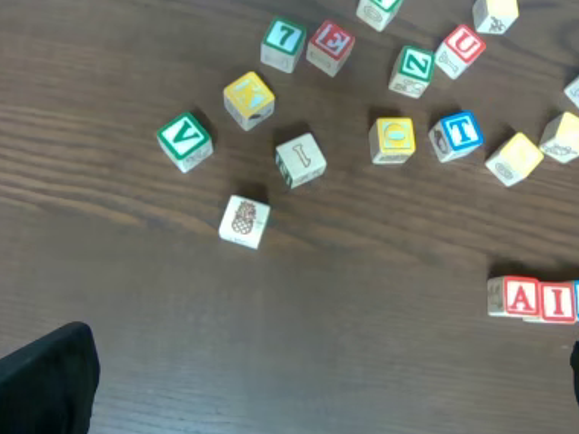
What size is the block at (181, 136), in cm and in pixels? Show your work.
Physical size ≈ 3.7 cm
Endpoints: (170, 122), (200, 161)
Size in the image = √((200 - 170)² + (161 - 122)²) = 49 px
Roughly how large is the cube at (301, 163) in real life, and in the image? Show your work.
Physical size ≈ 3.4 cm
Endpoints: (289, 141), (311, 180)
Size in the image = √((311 - 289)² + (180 - 141)²) = 45 px
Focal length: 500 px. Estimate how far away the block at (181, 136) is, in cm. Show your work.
Depth = focal length · physical size / size in the image = 500 · 3.7 / 49 = 37.8 cm
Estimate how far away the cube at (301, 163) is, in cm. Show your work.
Depth = focal length · physical size / size in the image = 500 · 3.4 / 45 = 37.8 cm
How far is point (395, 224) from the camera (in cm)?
41.2
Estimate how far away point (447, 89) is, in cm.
45.6
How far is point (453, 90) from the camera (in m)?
0.458
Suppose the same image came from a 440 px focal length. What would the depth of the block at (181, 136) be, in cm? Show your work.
Depth = focal length · physical size / size in the image = 440 · 3.7 / 49 = 33.2 cm
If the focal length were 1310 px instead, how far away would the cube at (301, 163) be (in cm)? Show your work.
Depth = focal length · physical size / size in the image = 1310 · 3.4 / 45 = 99.0 cm
